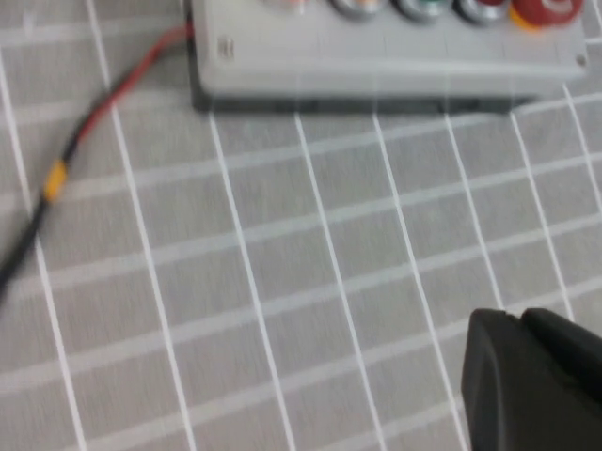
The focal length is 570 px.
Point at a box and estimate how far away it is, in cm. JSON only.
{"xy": [376, 66], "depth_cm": 26.6}
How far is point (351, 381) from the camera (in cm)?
30.6
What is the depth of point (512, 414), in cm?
7.9
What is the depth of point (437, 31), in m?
0.276
